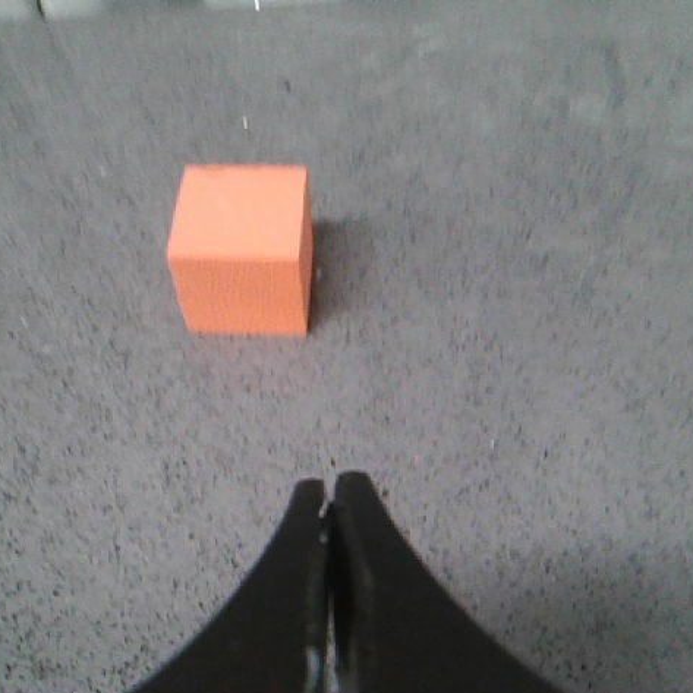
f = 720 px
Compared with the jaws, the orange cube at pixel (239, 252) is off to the left.
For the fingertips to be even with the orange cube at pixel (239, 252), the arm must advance 21.3 centimetres.
